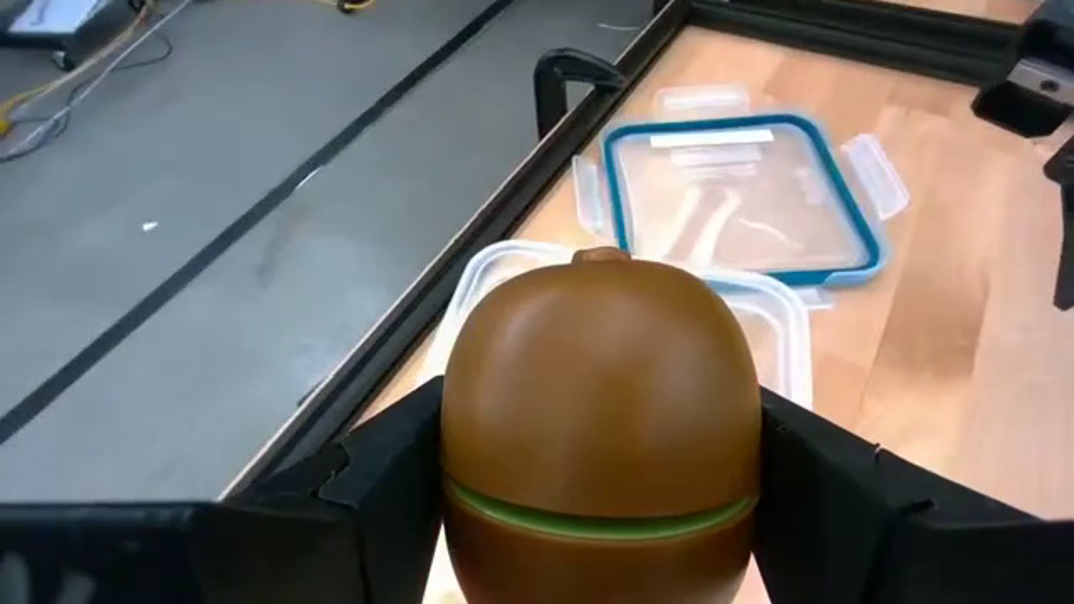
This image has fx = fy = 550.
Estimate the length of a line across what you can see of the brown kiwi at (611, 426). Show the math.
Real size ≈ 4.8 cm
Endpoints: (442, 426), (761, 426)
Size in the image = 761 - 442 = 319 px
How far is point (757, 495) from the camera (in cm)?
8.4
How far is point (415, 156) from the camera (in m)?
1.80
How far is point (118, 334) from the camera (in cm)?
146.6
